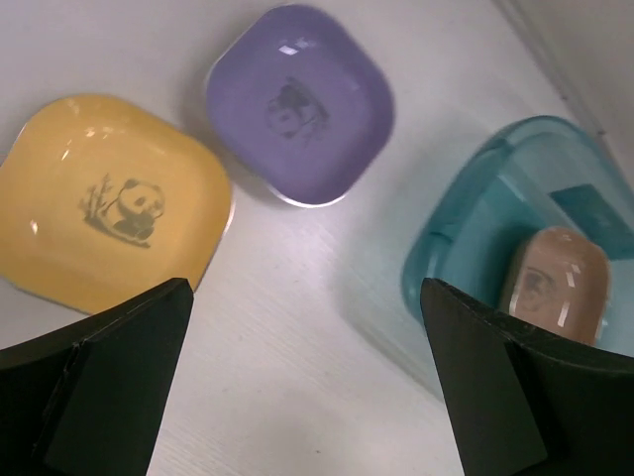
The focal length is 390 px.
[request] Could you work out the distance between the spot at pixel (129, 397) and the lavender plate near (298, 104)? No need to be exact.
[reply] 0.29 m.
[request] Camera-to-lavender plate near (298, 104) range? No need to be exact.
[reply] 0.34 m.
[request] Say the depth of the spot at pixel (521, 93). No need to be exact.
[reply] 0.44 m.
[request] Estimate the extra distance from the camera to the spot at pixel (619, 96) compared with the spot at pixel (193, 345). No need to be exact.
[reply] 0.13 m.
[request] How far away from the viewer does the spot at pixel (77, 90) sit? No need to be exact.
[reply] 0.28 m.
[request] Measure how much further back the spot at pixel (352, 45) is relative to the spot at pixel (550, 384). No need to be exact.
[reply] 0.26 m.
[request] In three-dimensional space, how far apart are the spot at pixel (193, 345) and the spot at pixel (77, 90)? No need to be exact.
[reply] 0.21 m.
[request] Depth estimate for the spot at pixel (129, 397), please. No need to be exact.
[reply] 0.10 m.
